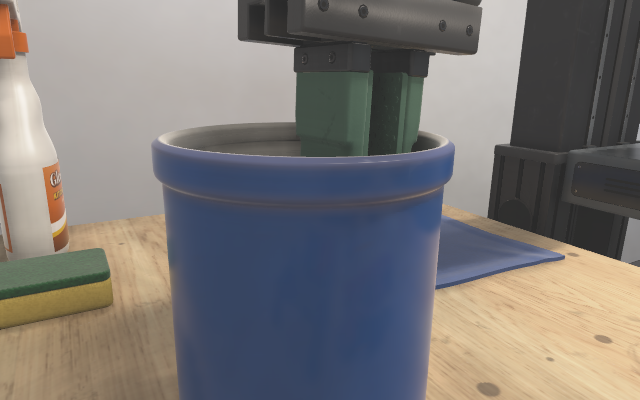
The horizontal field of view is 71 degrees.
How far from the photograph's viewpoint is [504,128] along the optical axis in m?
1.779

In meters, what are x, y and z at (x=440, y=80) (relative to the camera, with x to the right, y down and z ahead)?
(0.420, -0.416, 1.557)

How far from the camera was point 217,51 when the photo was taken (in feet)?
3.798

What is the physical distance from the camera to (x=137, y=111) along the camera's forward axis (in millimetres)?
1096

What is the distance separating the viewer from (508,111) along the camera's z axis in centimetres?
176.8

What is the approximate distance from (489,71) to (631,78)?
0.992 metres

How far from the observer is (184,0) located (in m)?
1.091

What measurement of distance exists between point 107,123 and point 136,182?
15.8cm

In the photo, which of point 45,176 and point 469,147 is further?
point 469,147

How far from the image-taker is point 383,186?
0.141m

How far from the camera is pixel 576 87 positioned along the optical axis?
662 mm

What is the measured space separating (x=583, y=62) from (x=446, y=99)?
3.113 feet

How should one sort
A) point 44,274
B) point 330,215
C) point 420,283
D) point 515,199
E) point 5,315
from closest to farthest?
point 330,215 → point 420,283 → point 5,315 → point 44,274 → point 515,199

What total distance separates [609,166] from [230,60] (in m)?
0.906

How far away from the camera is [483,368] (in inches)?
11.77

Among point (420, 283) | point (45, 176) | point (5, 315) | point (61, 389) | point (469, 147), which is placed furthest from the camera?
point (469, 147)

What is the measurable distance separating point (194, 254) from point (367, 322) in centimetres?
6.5

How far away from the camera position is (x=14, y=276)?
1.157 feet

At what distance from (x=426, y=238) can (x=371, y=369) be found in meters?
0.052

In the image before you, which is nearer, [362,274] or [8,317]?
[362,274]

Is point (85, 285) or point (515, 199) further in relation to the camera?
point (515, 199)

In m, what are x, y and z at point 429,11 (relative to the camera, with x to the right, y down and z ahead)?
(0.044, -0.076, 0.181)

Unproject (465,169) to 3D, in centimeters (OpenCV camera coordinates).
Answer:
(56.0, -11.7, 172.2)
